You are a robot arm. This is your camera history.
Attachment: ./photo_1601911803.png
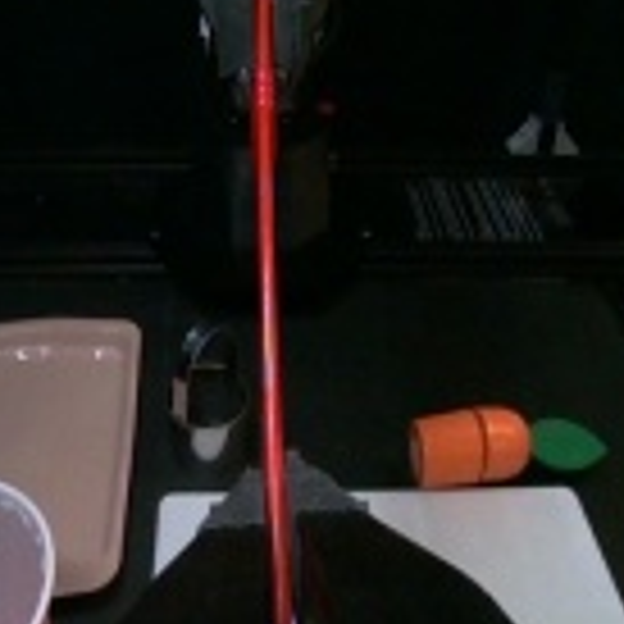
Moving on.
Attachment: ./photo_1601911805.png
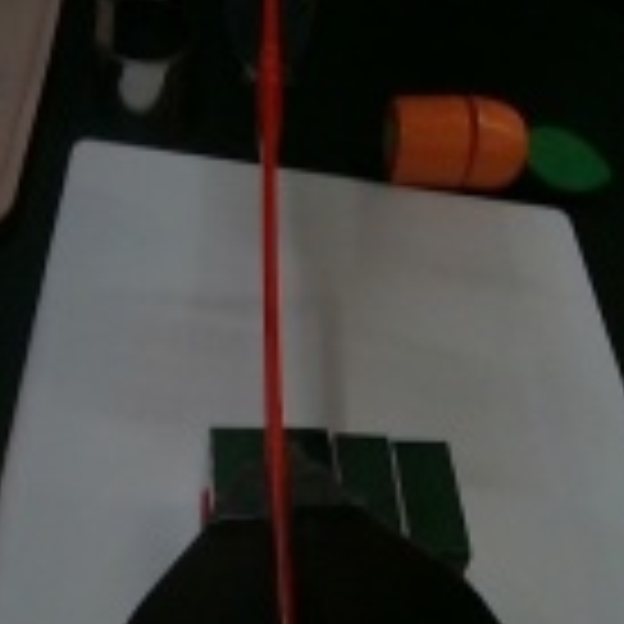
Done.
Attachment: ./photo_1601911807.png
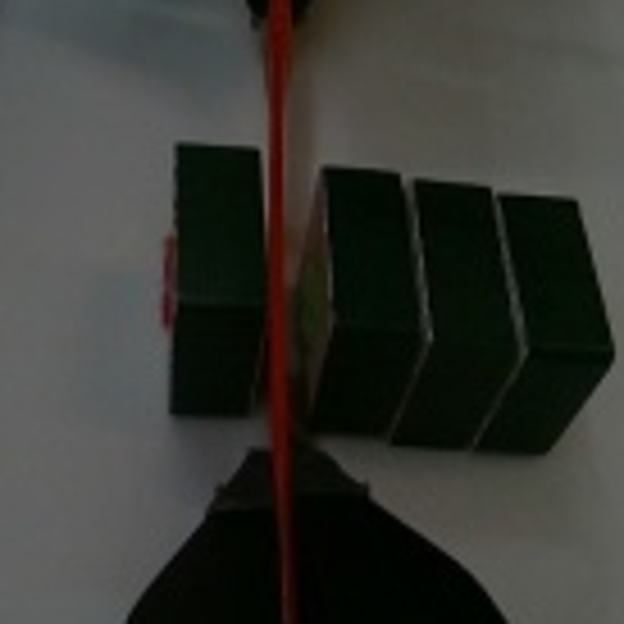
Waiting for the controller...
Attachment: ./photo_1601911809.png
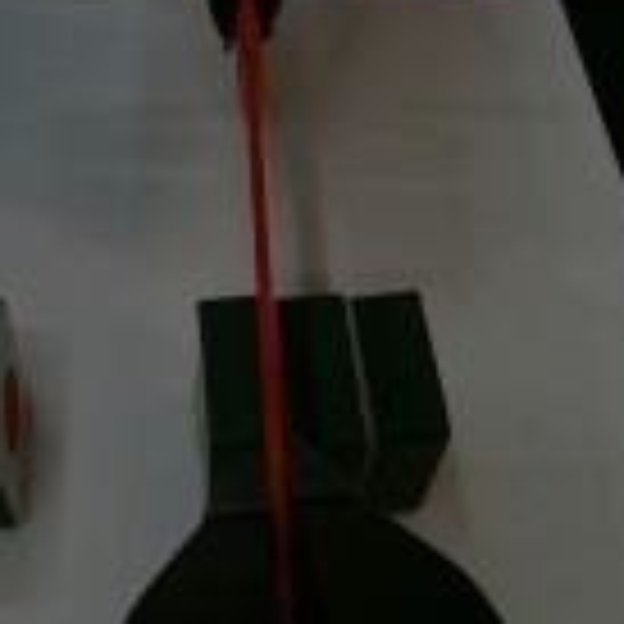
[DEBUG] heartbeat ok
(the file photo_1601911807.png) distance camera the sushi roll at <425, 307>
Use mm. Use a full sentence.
The depth of the sushi roll at <425, 307> is 155 millimeters.
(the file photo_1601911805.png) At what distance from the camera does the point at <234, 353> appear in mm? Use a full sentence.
In camera coordinates, the point at <234, 353> has a depth of 303 millimeters.
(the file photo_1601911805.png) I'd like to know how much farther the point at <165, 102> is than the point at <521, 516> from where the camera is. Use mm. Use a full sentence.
The point at <165, 102> is farther from the camera than the point at <521, 516> by 99 millimeters.
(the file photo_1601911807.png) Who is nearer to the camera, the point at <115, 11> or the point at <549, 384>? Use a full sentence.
Comparing the point at <115, 11> with the point at <549, 384>, the nearer to the camera is the point at <549, 384>.
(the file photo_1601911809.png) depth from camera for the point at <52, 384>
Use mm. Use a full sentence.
The camera depth at the point at <52, 384> is 216 millimeters.
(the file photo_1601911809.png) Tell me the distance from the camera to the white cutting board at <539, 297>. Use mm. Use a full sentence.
The white cutting board at <539, 297> is at a depth of 254 millimeters.
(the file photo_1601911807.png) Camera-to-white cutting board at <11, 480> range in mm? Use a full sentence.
By my estimate, the white cutting board at <11, 480> is 157 millimeters from the camera.
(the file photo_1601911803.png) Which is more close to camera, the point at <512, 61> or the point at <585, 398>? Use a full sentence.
In the depth comparison of the point at <512, 61> and the point at <585, 398>, the closer one is the point at <585, 398>.
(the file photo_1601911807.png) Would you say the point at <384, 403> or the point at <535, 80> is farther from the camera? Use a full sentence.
Comparing the point at <535, 80> and the point at <384, 403>, the more distant object is the point at <535, 80>.
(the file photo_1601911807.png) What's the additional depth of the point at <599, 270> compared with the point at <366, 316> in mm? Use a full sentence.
Along the optical axis, the point at <599, 270> lies beyond the point at <366, 316> by 67 millimeters.
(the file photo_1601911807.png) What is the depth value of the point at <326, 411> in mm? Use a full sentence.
The point at <326, 411> sits 171 millimeters from the camera.
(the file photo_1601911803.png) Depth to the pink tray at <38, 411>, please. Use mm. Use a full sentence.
Looking through the camera, the pink tray at <38, 411> is about 489 millimeters away.
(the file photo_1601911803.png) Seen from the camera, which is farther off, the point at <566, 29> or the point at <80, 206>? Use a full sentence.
Of the point at <566, 29> and the point at <80, 206>, the camera is farther from the point at <566, 29>.
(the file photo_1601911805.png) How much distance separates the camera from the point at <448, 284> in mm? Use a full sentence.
The distance between the camera and the point at <448, 284> comes out to 354 millimeters.
